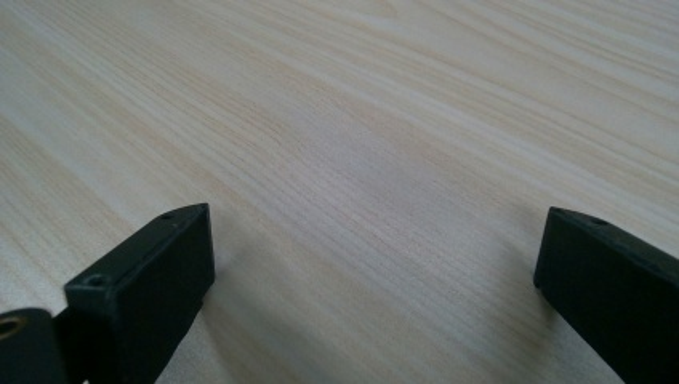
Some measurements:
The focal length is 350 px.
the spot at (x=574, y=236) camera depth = 7 centimeters
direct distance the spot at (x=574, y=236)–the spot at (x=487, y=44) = 10 centimeters
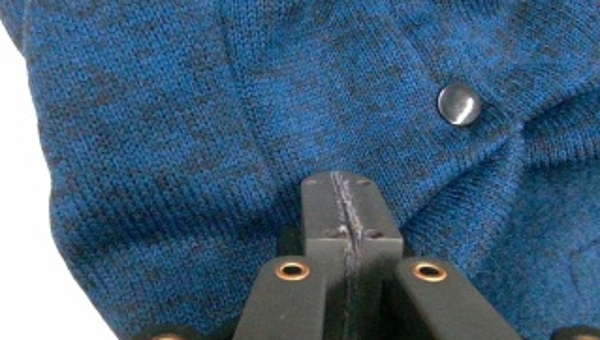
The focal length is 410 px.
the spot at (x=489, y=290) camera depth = 11 centimeters
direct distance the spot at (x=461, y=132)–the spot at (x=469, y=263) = 4 centimeters
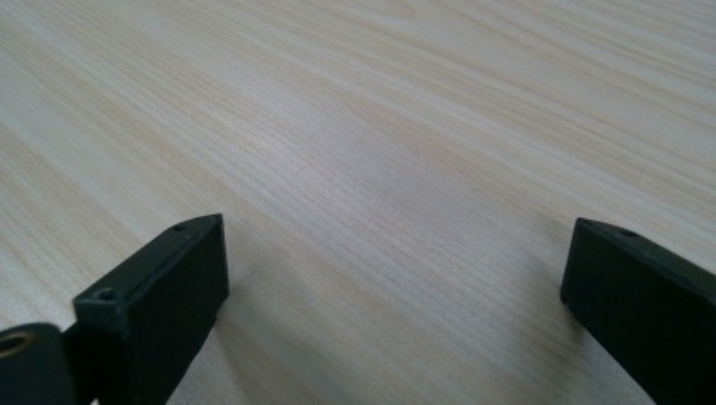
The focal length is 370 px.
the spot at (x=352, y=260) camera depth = 10 centimeters
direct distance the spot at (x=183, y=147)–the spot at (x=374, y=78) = 7 centimeters
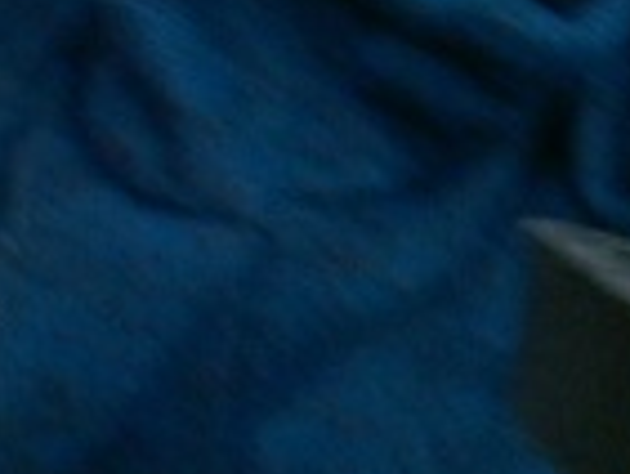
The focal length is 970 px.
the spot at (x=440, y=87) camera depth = 18 centimeters
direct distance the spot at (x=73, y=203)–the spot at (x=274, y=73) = 4 centimeters
